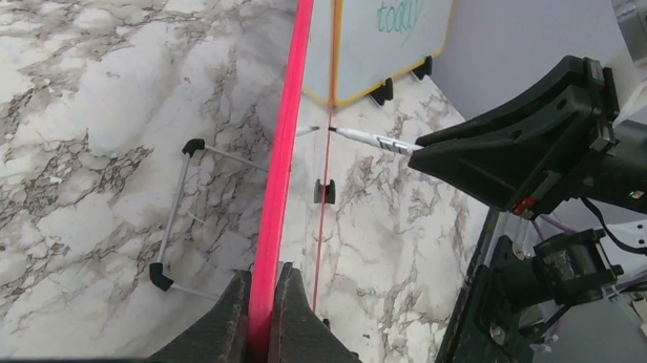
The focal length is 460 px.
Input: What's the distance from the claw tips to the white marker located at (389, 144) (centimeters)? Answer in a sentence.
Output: The gap from the gripper tips to the white marker located at (389, 144) is around 24 cm.
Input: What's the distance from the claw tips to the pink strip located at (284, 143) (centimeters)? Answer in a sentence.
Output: The gap from the gripper tips to the pink strip located at (284, 143) is around 5 cm.
